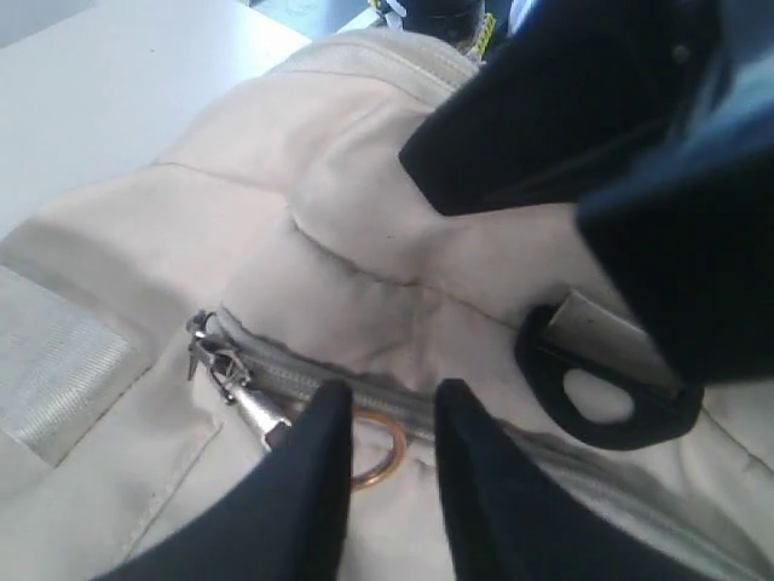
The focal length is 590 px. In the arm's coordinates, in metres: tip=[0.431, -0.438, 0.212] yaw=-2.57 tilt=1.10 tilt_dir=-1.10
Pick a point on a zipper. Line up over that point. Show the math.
Zipper: pixel (283, 375)
Where the gripper would land: below the picture
Offset right in the picture ≈ -0.023 m
Offset up in the picture ≈ 0.031 m
Picture right, in the arm's axes = (cos(yaw), sin(yaw)) = (cos(-2.57), sin(-2.57)) = (-0.841, -0.541)
Picture up, in the arm's axes = (-sin(yaw), cos(yaw)) = (0.541, -0.841)
Move = offset right * picture right + offset up * picture up = -0.023 * (-0.841, -0.541) + 0.031 * (0.541, -0.841) = (0.036, -0.014) m
Goal = tip + move = (0.431, -0.438) + (0.036, -0.014) = (0.467, -0.452) m
Distance to move = sqrt(0.036^2 + (-0.014)^2) = 0.039 m
Lined up already (within 0.02 m)? 0.039 >= 0.02, so no
